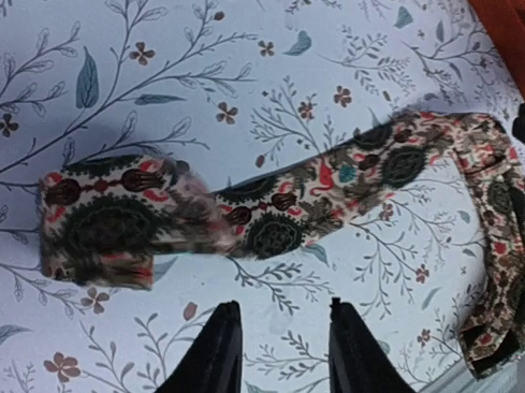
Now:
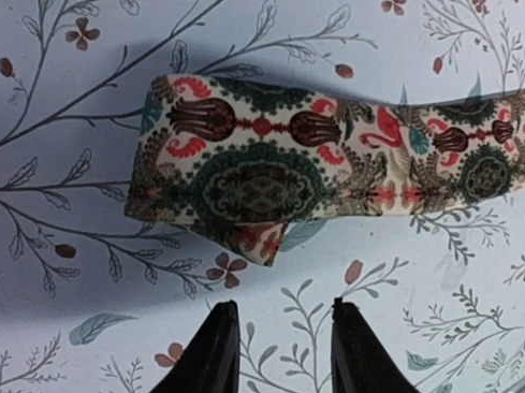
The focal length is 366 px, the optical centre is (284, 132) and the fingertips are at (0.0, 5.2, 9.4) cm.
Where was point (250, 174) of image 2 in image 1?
[97, 219]
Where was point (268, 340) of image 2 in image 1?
[127, 358]
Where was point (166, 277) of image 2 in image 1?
[53, 301]
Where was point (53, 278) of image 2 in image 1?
out of view
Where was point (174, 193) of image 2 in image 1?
[54, 244]
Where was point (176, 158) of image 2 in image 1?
[51, 223]
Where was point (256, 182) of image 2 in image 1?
[101, 223]
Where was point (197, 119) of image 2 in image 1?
[57, 195]
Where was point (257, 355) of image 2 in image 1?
[119, 369]
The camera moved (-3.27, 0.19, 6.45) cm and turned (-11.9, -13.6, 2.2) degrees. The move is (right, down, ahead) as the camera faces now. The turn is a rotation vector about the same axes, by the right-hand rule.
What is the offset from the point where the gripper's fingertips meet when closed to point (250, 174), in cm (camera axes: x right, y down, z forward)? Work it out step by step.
Match in image 1: (97, 219)
Lens distortion: too large to triangulate
Depth ≈ 10.6 cm
Right of the camera = (x - centre x) * depth / focal length = (250 - 284) * 10.6 / 366 = -1.0 cm
Down from the camera = (y - centre y) * depth / focal length = (174 - 132) * 10.6 / 366 = 1.2 cm
Offset = (right, down, depth) - fingertips = (-1.0, 1.2, 10.6) - (0.0, 5.2, 9.4) = (-1.0, -4.0, 1.2) cm
Between the fingers? no
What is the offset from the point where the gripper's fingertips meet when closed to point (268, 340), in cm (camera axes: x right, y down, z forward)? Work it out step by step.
Match in image 1: (127, 358)
Lens distortion: too large to triangulate
Depth ≈ 13.7 cm
Right of the camera ≈ -0.6 cm
Down from the camera ≈ 8.8 cm
Offset = (right, down, depth) - fingertips = (-0.6, 8.8, 13.7) - (0.0, 5.2, 9.4) = (-0.6, 3.6, 4.3) cm
Between the fingers? no
